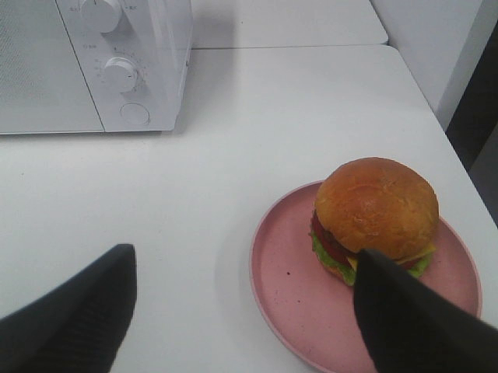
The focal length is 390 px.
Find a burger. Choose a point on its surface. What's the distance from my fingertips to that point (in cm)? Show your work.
Where the fingertips would meet: pixel (250, 273), depth ≈ 12.0 cm
Burger: pixel (375, 214), depth ≈ 32.2 cm
Ahead = object depth − fingertip depth = 32.2 − 12.0 = 20.2 cm
Right of the fingertips ≈ 10.4 cm
Down from the fingertips ≈ 0.3 cm
Total distance = √(ahead² + right² + down²) = √(20.2² + 10.4² + 0.3²) = 22.7 cm
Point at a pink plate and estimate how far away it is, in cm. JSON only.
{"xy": [292, 284], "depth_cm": 37.2}
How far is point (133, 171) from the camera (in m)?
0.48
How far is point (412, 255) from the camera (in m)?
0.32
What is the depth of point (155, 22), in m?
0.41
